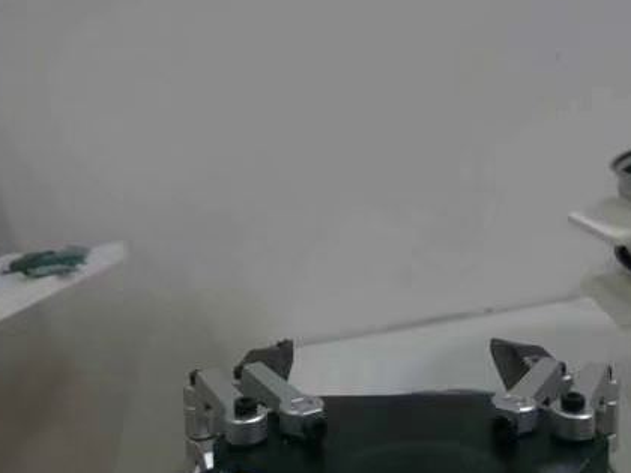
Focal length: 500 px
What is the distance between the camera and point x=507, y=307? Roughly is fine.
27in
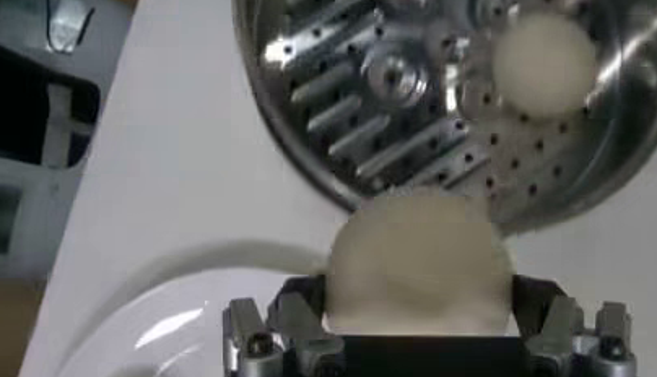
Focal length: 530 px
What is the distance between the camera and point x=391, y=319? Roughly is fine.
9in
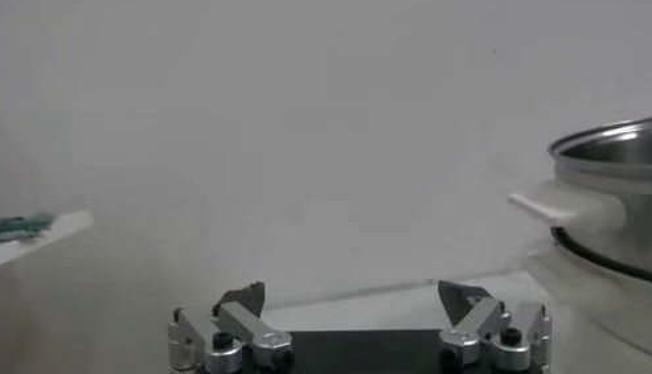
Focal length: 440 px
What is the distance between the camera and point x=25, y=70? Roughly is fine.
25in
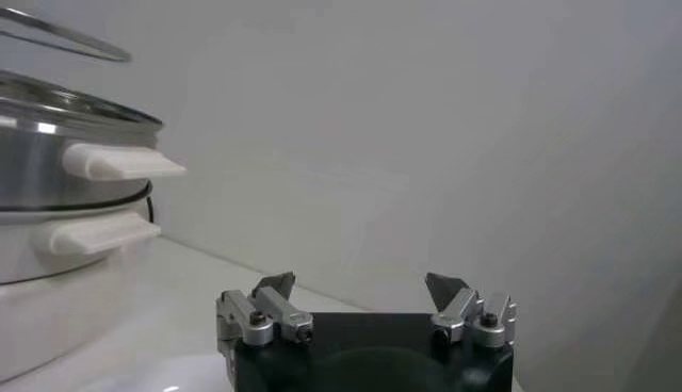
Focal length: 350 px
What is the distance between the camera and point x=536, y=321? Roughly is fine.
22in
